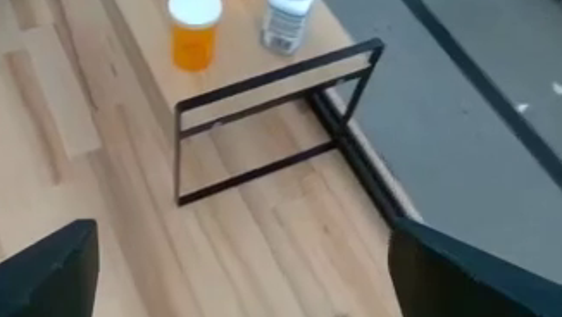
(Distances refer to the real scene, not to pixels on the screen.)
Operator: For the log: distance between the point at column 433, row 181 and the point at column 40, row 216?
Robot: Approximately 1332 mm
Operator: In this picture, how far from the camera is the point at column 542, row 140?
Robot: Approximately 1860 mm
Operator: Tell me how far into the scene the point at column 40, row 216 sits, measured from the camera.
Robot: Approximately 565 mm
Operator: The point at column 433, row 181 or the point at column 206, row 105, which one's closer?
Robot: The point at column 206, row 105
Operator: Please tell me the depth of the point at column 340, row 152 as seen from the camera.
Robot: Approximately 673 mm
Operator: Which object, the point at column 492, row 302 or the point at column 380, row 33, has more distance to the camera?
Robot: The point at column 380, row 33
